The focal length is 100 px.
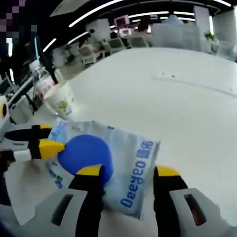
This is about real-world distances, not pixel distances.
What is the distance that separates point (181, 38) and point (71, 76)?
396.0 centimetres

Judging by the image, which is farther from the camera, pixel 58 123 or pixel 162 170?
pixel 58 123

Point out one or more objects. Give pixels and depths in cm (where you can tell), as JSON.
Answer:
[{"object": "paper cup", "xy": [63, 101], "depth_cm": 21.1}, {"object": "clear water bottle", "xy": [43, 82]}, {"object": "thin pale strip", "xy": [196, 84], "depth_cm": 21.4}, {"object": "blue round disc", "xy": [85, 153], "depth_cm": 14.8}]

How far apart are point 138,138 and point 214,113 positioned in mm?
161

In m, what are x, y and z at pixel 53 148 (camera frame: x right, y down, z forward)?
(-0.105, 0.046, 0.138)

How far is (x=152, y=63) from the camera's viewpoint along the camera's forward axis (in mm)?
383

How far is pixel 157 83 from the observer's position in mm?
256

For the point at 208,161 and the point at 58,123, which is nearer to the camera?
the point at 208,161

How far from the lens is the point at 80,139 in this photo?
0.558 ft

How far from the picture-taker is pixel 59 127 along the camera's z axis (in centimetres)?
20.3

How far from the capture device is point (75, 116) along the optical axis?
0.25m

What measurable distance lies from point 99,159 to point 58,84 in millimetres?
223

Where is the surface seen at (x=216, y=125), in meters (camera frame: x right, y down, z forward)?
(0.171, 0.012, 0.122)

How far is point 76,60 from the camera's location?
173.25 inches

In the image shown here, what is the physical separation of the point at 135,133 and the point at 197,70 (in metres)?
0.34

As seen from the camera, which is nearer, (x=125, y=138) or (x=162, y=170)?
(x=162, y=170)

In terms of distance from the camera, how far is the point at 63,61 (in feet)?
14.20

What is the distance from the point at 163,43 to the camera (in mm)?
701
